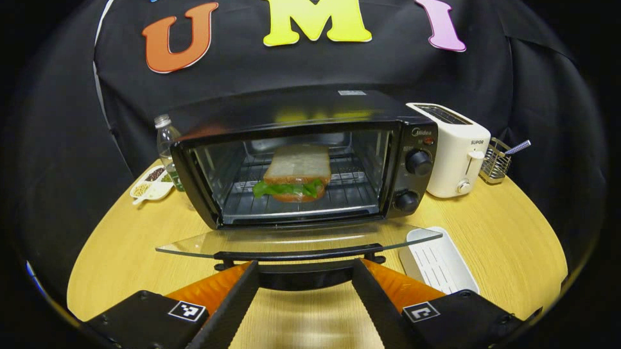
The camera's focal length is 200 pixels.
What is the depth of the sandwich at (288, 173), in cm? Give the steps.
Physical size: about 10.0 cm
Opposite edges: (265, 173), (330, 173)
Apparent size = 330 - 265 = 65 px
Depth = focal length * physical size / apparent size = 200 * 10.0 / 65 = 30.8 cm
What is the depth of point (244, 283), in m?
0.109
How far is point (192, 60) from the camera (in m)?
0.486
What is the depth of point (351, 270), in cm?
13.8
